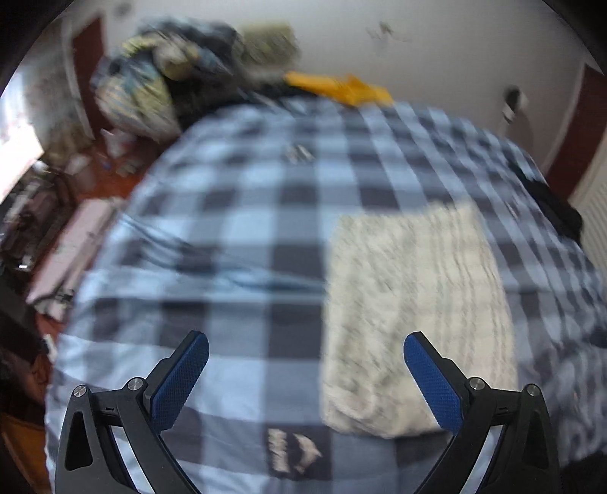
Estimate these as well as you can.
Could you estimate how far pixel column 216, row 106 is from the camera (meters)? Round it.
about 0.66 m
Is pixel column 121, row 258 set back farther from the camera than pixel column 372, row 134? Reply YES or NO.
NO
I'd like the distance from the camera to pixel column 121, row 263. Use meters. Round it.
about 0.32 m
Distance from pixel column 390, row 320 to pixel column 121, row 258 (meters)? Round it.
about 0.45 m
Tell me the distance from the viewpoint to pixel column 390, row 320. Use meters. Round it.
about 0.26 m
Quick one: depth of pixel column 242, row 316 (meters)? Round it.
about 0.29 m
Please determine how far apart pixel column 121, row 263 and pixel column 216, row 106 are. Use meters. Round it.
about 0.66 m
